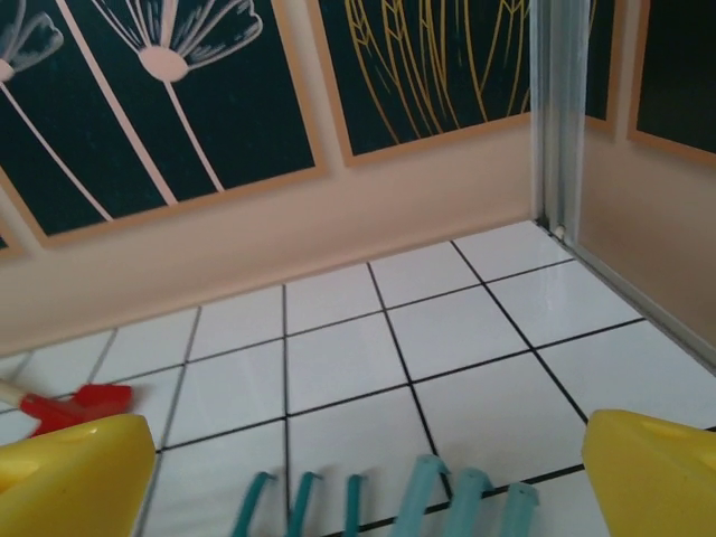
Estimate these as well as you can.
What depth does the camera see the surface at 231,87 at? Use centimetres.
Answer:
Around 44.0 cm
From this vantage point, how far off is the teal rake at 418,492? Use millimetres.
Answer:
Around 238 mm
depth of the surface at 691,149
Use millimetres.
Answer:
Around 343 mm
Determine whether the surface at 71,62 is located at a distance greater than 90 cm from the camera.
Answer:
No
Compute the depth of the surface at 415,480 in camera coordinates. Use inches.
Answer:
Around 9.6 in
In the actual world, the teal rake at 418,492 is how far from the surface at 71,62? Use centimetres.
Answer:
Around 47.0 cm
